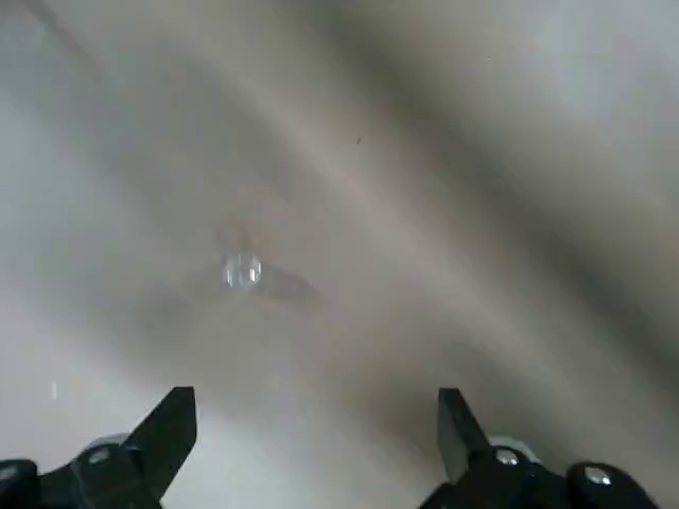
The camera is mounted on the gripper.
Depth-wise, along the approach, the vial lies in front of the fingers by 8.2 inches.
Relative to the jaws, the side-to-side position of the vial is 3.3 inches to the left.
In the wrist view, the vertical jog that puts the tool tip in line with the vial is 0.5 inches up.
